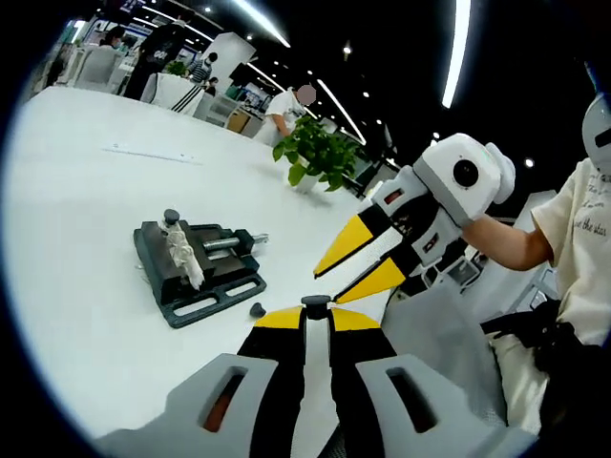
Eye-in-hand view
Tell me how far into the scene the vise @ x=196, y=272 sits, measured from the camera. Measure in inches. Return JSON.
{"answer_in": 6.5}
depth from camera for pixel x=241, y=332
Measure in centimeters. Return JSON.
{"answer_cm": 18.4}
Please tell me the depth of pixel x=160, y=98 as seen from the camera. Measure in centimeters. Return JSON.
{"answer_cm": 66.4}
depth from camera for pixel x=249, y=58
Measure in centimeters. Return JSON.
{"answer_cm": 364.1}
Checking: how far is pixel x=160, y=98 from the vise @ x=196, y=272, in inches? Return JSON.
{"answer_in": 42.7}
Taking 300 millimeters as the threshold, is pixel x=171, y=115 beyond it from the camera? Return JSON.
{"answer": true}
